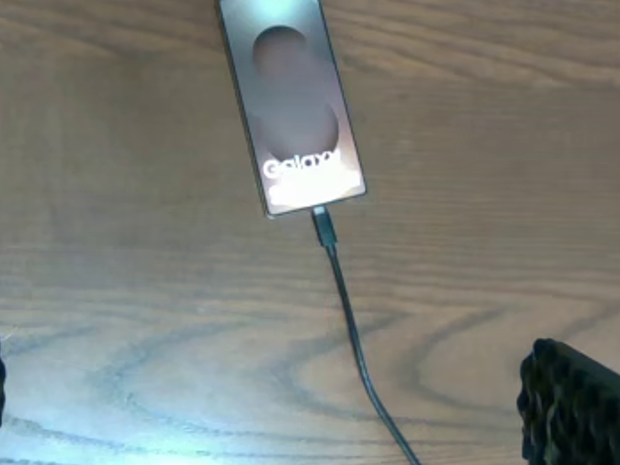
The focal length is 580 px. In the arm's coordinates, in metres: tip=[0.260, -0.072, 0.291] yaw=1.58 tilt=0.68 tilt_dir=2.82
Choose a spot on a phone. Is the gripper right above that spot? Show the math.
Phone: pixel (280, 57)
Going straight down, the gripper lands at: (153, 299)
Gap right in the picture ≈ 0.083 m
Gap up in the picture ≈ 0.171 m
Picture right, in the arm's axes = (cos(yaw), sin(yaw)) = (cos(1.58), sin(1.58)) = (-0.009, 1.000)
Picture up, in the arm's axes = (-sin(yaw), cos(yaw)) = (-1.000, -0.009)
Move = gap right × picture right + gap up × picture up = 0.083 × (-0.009, 1.000) + 0.171 × (-1.000, -0.009) = (-0.172, 0.081) m
Target = tip + move = (0.260, -0.072) + (-0.172, 0.081) = (0.088, 0.009) m
Distance to move = √((-0.172)² + 0.081²) = 0.190 m
Lined up (within 0.02 m)? 0.190 ≥ 0.02, so no
